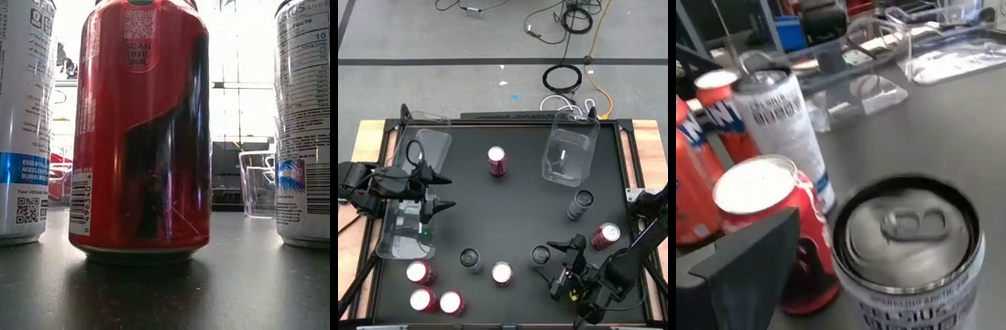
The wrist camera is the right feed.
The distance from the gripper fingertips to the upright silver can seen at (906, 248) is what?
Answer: 1.2 cm
